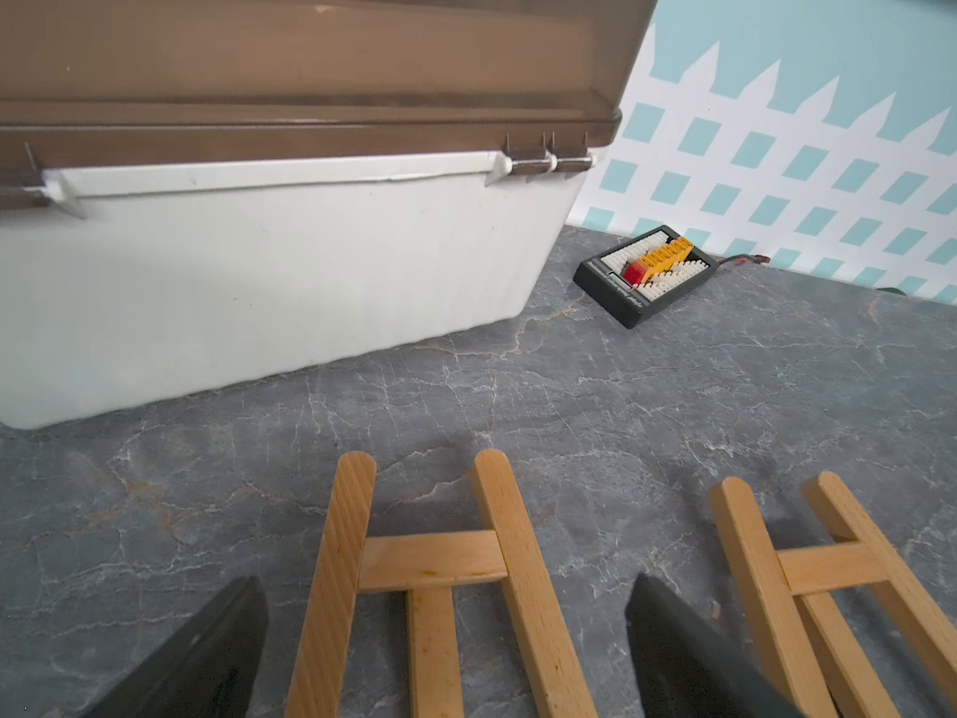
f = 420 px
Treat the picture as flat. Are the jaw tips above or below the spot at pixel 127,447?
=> below
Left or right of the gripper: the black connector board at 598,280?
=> right
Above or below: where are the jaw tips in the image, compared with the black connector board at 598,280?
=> below
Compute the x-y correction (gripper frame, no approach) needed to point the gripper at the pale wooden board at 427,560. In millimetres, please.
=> 7 left, then 62 down
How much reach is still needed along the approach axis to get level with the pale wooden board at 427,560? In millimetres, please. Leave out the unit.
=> 62
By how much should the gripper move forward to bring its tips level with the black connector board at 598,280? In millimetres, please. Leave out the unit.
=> 282
